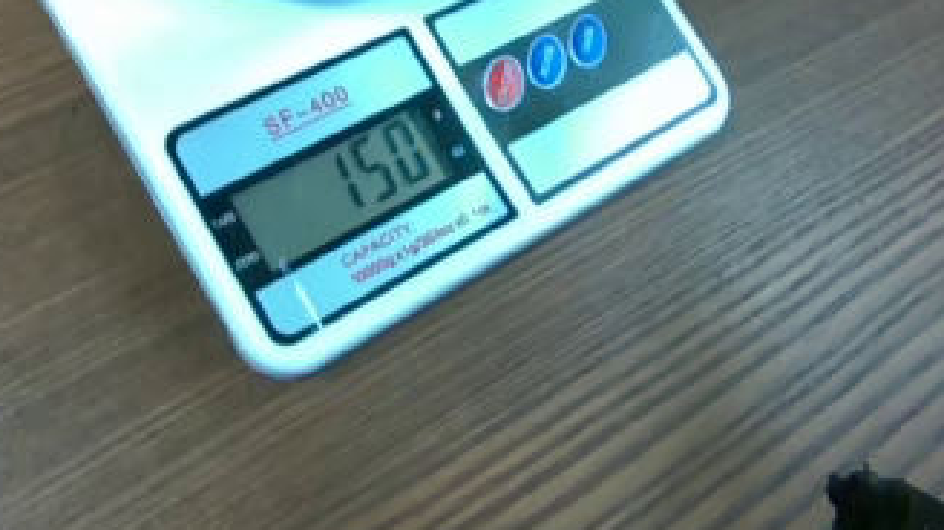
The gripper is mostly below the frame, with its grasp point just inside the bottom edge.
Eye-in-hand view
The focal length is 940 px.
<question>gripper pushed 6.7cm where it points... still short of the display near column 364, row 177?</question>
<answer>yep</answer>
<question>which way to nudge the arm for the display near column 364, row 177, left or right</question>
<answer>left</answer>
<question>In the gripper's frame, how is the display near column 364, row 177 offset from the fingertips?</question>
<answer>left 1.3cm; down 2.3cm; forward 13.0cm</answer>
